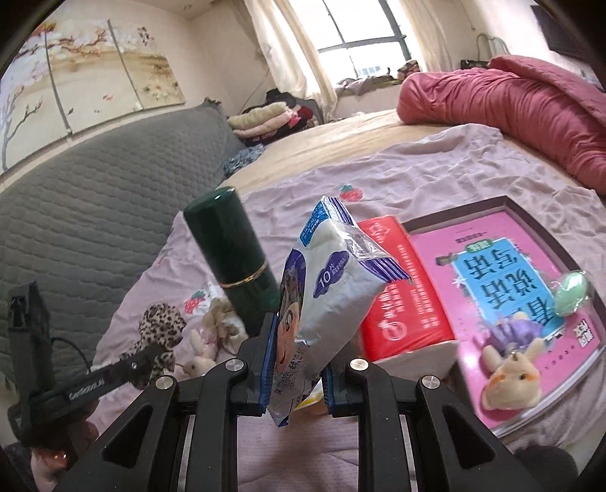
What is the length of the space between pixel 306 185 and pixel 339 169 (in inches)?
4.29

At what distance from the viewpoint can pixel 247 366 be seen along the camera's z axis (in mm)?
80

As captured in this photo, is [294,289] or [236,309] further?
[236,309]

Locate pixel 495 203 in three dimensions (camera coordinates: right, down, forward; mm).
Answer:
(330, -93, 281)

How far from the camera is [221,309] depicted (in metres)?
0.313

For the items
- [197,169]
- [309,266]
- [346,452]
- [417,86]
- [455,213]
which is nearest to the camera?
[309,266]

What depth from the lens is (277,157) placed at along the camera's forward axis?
1.151 meters

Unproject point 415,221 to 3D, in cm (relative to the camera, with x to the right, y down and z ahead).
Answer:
(17.4, -5.5, 31.6)

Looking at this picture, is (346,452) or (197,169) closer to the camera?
(346,452)

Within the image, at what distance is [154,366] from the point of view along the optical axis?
0.168 m

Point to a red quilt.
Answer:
[511,110]

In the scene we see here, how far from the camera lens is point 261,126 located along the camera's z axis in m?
1.684

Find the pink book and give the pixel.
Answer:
(503, 287)

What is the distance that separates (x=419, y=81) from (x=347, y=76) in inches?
101.05

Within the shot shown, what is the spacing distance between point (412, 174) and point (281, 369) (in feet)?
1.750

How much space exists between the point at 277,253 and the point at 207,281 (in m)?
0.161

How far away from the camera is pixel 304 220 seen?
1.637 ft

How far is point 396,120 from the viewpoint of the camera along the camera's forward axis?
1.048m

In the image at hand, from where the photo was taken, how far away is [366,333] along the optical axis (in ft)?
0.537
